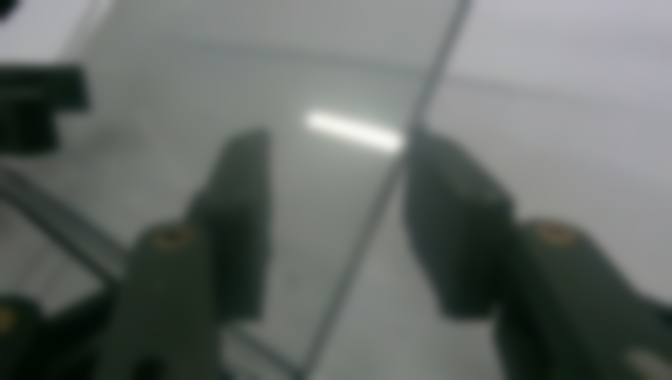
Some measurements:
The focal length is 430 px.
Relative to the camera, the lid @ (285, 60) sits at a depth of 204 millimetres.
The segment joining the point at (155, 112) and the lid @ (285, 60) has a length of 78 millimetres.
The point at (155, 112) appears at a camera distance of 226 millimetres.
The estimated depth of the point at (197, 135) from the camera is 200 millimetres.
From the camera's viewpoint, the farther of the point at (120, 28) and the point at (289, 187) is the point at (120, 28).
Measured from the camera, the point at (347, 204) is 156 millimetres away.
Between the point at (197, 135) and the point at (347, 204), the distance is 87 millimetres.
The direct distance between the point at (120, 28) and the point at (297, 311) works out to 258 millimetres.
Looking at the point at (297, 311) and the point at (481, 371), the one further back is the point at (297, 311).
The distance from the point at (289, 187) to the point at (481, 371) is 90 millimetres.
